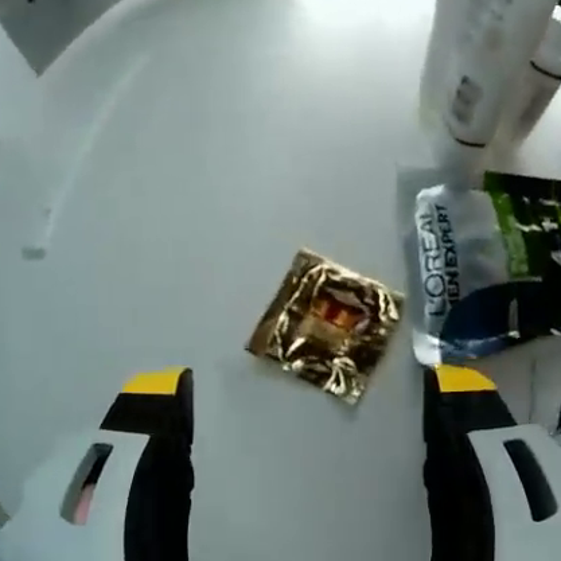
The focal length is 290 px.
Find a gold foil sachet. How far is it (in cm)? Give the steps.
Location: (326, 326)
Endpoints: (274, 296), (384, 353)
Span in pixels = √((384 - 274)² + (353 - 296)²) = 124 px
Actual span ≈ 6.5 cm
Distance from the camera = focal length · actual span / span in pixels = 290 · 6.5 / 124 = 15.2 cm
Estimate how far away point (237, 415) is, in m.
0.132
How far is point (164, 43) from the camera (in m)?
0.293
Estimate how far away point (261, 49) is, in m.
0.242
